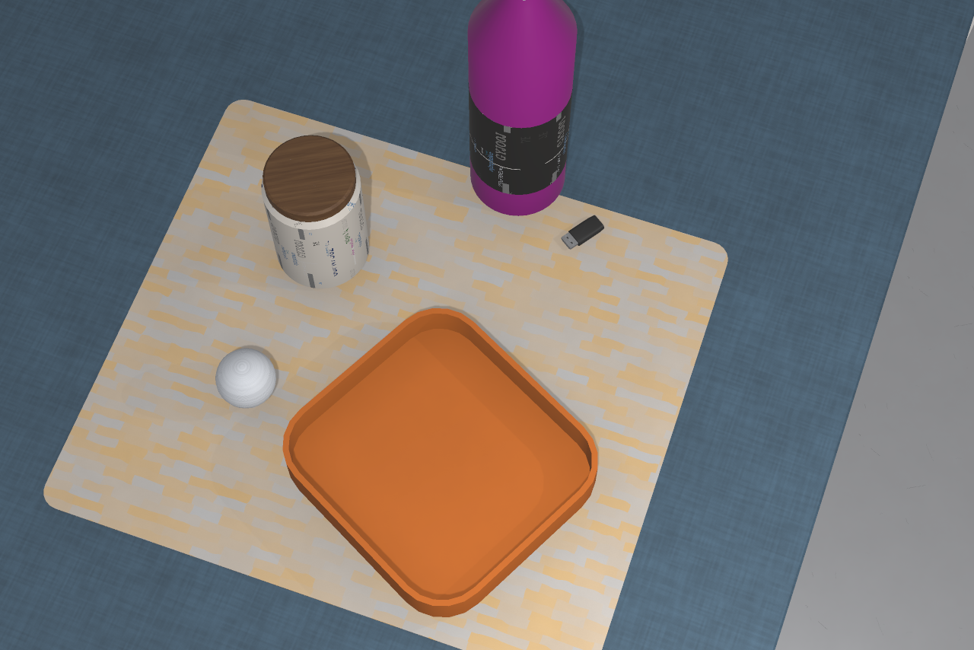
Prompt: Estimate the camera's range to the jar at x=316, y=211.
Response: 4.6 feet

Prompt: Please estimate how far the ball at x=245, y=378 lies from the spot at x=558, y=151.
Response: 1.1 feet

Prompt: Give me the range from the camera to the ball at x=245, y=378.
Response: 4.7 feet

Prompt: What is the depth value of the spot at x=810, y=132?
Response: 5.2 feet

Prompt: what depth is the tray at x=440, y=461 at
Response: 4.8 feet

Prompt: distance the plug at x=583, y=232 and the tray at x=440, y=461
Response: 0.8 feet

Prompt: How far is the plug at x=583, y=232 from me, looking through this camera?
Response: 5.1 feet

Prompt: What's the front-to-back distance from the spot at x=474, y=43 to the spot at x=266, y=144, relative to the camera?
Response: 0.8 feet

